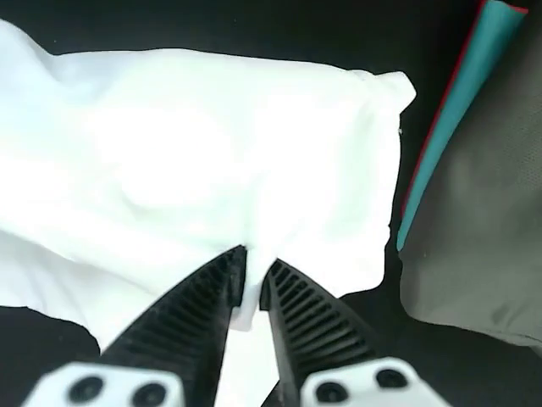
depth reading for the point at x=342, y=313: 9.8 cm.
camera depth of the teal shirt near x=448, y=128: 19.6 cm.
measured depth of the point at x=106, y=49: 20.8 cm.
